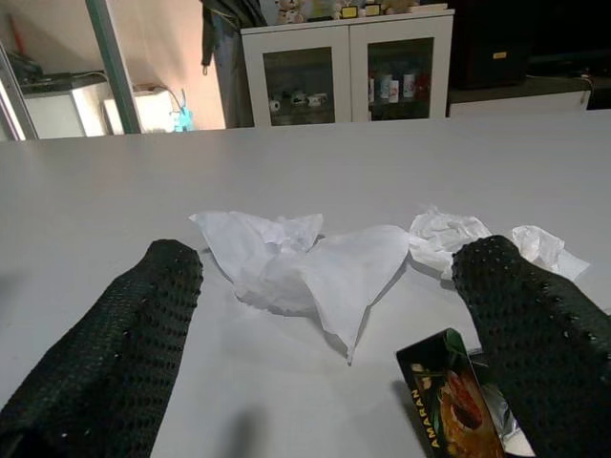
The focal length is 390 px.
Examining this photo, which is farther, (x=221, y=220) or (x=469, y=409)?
(x=221, y=220)

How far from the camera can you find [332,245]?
0.233 metres

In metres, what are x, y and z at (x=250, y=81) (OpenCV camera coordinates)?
(-0.171, -0.440, 1.195)

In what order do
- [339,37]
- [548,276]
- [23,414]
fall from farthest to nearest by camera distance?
[339,37], [548,276], [23,414]

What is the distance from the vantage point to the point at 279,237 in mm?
262

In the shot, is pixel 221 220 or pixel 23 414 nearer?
pixel 23 414

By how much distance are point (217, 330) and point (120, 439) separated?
14.5 cm

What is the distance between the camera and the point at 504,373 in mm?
82

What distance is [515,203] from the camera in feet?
1.013

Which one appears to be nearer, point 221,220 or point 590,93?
point 221,220

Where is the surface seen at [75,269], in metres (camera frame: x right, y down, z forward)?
(-0.167, 0.033, 0.281)

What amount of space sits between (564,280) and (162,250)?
0.084 meters

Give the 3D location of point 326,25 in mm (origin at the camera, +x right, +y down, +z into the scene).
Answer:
(62, -582, 1132)

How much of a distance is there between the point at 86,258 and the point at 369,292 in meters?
0.219

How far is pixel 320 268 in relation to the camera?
0.200 metres

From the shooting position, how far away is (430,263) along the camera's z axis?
23.0 cm

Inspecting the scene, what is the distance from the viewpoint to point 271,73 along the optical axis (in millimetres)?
1205

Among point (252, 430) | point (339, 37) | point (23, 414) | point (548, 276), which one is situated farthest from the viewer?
point (339, 37)

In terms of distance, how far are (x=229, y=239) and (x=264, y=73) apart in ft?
3.424

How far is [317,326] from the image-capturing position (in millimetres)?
204

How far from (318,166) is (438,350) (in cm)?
32.3

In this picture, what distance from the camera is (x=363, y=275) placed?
0.208 metres

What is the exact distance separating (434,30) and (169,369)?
1.300 m
